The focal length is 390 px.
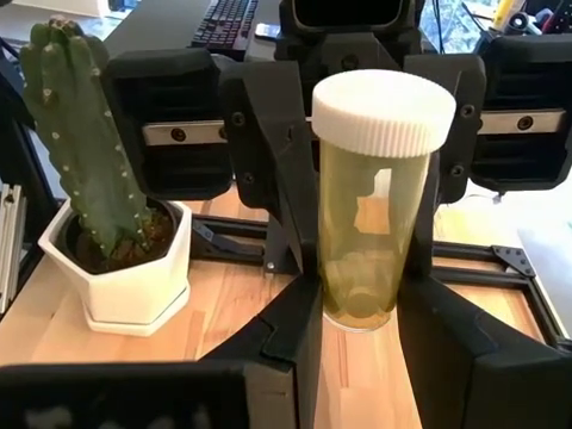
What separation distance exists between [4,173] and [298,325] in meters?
0.52

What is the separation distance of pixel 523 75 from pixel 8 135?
0.49 meters

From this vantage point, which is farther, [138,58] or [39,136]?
[39,136]

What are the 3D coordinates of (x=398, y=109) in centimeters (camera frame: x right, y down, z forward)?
(2.0, -1.9, 6.7)

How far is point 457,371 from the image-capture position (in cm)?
6.2

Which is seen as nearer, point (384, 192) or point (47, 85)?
point (384, 192)

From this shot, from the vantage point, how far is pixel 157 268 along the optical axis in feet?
1.31

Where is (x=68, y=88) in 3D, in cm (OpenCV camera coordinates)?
(-14.0, -8.1, 26.3)

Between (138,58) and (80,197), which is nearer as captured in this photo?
(138,58)

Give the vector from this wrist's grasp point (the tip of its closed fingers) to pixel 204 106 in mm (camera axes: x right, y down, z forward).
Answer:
(-52, -60, 42)

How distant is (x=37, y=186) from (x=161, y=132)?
1.370ft

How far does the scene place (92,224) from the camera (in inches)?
14.60

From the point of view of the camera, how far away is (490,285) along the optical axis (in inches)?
23.41

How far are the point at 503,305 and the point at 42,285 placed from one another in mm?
652

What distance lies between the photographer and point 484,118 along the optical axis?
0.475ft

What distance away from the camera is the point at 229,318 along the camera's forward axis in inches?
20.17

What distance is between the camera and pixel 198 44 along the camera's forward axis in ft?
2.87

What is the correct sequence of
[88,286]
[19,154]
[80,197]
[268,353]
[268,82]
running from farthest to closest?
[19,154] > [88,286] > [80,197] > [268,82] > [268,353]

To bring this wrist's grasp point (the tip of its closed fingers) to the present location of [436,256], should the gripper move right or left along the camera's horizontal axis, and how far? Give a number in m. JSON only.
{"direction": "right", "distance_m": 0.230}

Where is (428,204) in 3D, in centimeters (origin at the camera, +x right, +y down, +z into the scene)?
(4.2, -0.3, 11.0)

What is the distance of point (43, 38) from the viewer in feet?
0.81

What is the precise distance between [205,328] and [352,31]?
42.7cm

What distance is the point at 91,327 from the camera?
0.48 m

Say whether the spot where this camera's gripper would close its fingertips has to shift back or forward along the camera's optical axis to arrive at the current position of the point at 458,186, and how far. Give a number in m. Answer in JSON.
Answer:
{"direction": "forward", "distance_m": 0.046}

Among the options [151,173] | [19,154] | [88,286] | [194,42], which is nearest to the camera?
[151,173]

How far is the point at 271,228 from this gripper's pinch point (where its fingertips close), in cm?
49.0

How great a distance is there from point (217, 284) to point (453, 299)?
0.49m
